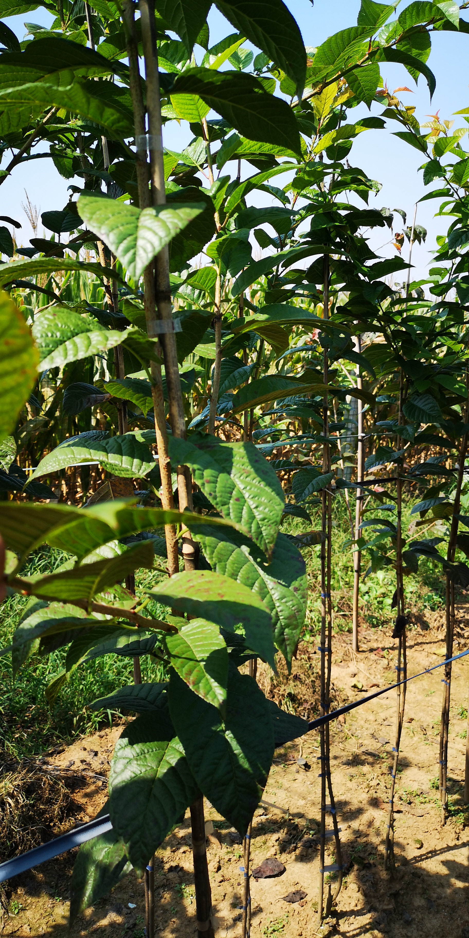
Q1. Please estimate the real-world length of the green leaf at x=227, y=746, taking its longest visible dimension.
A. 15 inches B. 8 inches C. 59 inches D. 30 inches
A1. B

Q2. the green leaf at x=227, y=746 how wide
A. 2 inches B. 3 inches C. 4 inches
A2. C

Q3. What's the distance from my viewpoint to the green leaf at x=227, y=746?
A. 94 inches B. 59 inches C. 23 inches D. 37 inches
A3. D

